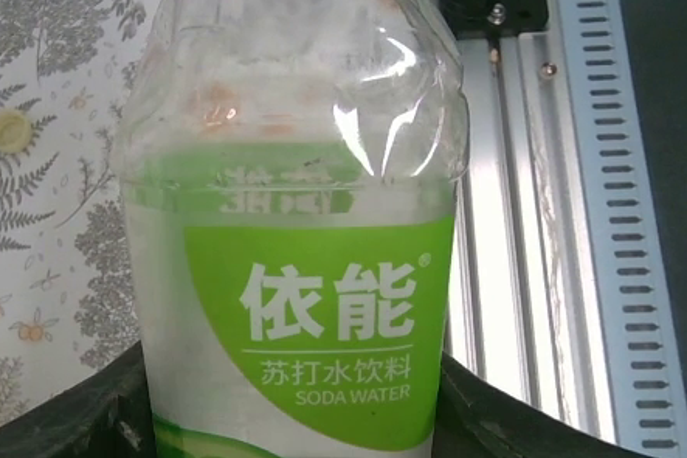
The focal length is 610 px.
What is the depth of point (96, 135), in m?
0.421
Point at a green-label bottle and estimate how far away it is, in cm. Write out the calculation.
Location: (293, 342)
Edge pixels: (132, 263), (448, 263)
Apparent span = 448 - 132 = 316 px
Actual span ≈ 4.9 cm
Depth = focal length · actual span / apparent span = 610 · 4.9 / 316 = 9.5 cm
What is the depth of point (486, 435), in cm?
8.6
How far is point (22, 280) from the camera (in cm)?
39.8
